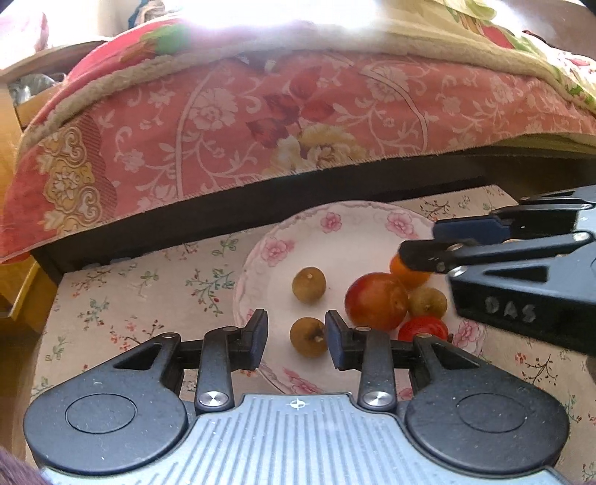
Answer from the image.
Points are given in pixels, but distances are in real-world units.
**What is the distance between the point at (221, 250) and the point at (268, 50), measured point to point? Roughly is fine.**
20 cm

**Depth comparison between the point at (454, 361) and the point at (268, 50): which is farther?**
the point at (268, 50)

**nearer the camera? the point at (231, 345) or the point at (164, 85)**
the point at (231, 345)

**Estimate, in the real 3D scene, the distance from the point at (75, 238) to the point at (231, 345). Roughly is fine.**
27 cm

